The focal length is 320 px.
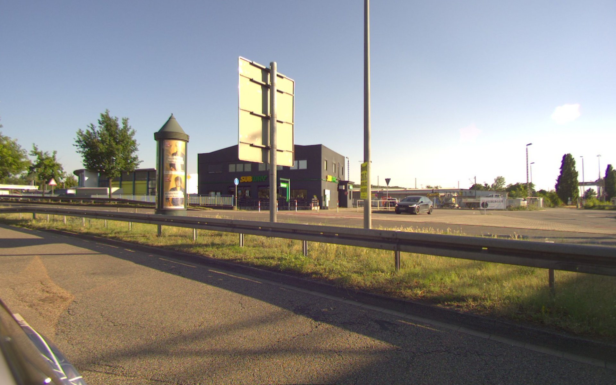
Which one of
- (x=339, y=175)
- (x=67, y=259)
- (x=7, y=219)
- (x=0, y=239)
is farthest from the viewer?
(x=339, y=175)

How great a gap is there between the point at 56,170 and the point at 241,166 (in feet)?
75.7

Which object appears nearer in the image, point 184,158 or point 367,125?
point 367,125

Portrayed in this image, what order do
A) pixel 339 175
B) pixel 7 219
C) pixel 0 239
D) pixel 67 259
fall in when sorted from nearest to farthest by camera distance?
pixel 67 259 → pixel 0 239 → pixel 7 219 → pixel 339 175

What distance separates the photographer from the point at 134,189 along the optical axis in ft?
178

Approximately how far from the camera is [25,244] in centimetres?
1019

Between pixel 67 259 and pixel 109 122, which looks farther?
pixel 109 122

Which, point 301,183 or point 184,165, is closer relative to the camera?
point 184,165

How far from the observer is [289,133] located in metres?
11.2

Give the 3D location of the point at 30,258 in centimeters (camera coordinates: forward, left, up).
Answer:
(785, 668, -160)

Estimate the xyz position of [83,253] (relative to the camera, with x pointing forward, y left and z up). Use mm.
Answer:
(8357, 5743, -1579)

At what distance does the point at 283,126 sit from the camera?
1095cm

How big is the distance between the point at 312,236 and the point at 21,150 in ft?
108

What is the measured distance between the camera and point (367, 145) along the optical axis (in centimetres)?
813

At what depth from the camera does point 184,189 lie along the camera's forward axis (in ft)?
54.9

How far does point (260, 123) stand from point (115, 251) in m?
5.48

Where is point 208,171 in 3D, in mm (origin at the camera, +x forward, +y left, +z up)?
(43086, 12760, 2588)

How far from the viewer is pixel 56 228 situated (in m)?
13.4

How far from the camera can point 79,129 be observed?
3375 centimetres

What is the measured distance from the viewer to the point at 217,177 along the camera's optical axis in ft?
139

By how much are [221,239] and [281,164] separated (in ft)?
10.4

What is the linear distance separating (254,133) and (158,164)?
859 centimetres

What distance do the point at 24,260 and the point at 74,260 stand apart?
4.07ft
